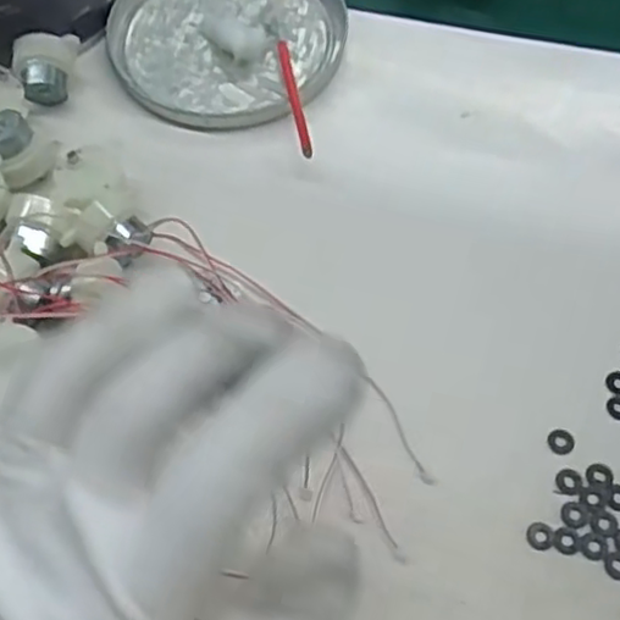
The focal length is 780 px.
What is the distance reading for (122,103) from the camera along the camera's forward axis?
0.418m

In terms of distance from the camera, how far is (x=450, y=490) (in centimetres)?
31.4

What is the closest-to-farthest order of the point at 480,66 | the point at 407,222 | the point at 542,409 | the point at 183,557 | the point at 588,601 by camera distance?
the point at 183,557 → the point at 588,601 → the point at 542,409 → the point at 407,222 → the point at 480,66

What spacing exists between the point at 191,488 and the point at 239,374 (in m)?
0.028

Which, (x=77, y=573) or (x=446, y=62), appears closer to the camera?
(x=77, y=573)

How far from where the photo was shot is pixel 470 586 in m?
0.296

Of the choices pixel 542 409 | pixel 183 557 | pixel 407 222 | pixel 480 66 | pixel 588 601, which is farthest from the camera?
pixel 480 66

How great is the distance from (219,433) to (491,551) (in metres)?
0.172

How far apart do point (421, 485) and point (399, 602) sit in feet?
0.155

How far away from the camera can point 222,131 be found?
1.349 ft

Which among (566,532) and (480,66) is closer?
(566,532)

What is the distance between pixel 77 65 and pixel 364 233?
183mm

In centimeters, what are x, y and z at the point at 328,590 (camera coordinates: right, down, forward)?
(0.4, 6.0, 16.5)

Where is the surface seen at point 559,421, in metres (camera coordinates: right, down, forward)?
(0.105, 0.047, 0.329)

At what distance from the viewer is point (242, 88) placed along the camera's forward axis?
16.72 inches

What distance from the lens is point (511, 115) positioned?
1.348 feet

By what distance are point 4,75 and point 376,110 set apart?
0.191 metres

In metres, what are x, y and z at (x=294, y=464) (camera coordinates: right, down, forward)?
(-0.004, 0.035, 0.175)

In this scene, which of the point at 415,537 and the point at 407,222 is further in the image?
the point at 407,222

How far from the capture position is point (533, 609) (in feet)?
0.957

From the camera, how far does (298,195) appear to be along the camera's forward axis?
38.9cm

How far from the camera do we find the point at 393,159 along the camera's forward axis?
402mm

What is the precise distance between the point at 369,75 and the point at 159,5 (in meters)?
0.132
